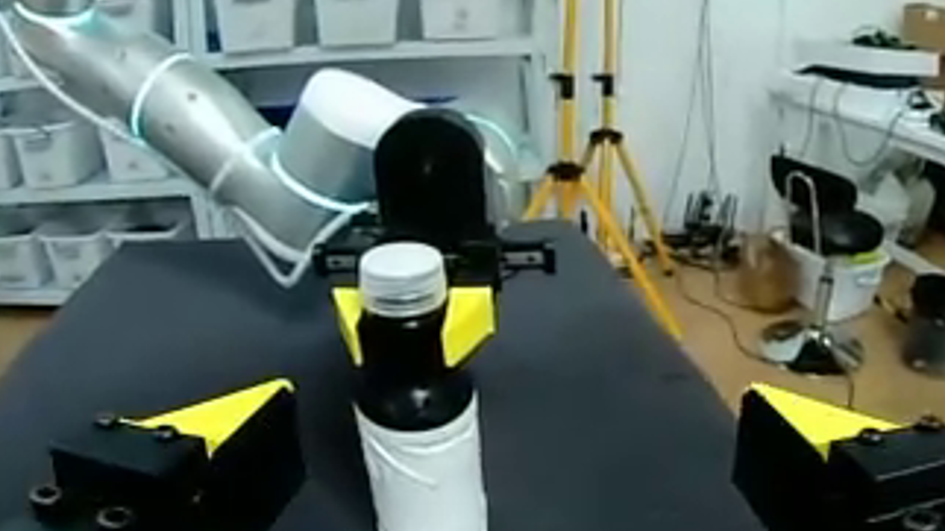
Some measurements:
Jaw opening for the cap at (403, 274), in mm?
I'd say 38 mm.

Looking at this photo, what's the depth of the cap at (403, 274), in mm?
268 mm.

